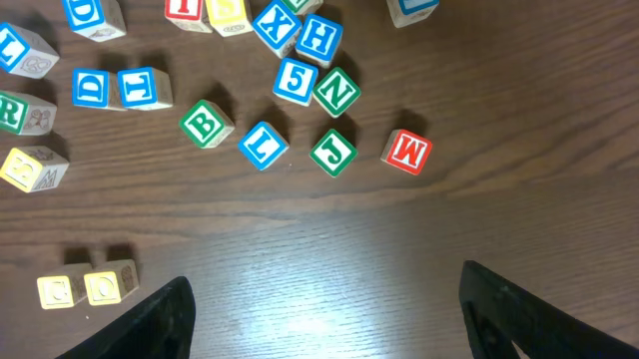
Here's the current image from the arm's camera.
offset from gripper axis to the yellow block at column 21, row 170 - 258 mm left; 38 mm down
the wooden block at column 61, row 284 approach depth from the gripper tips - 151 mm
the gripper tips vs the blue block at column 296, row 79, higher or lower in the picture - lower
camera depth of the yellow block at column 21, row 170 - 279 mm
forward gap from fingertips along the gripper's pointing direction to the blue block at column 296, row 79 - 200 mm
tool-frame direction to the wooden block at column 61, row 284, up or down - down
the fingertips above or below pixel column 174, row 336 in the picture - above
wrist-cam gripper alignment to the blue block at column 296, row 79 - 18 mm left; 35 mm up
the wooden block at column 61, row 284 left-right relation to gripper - left
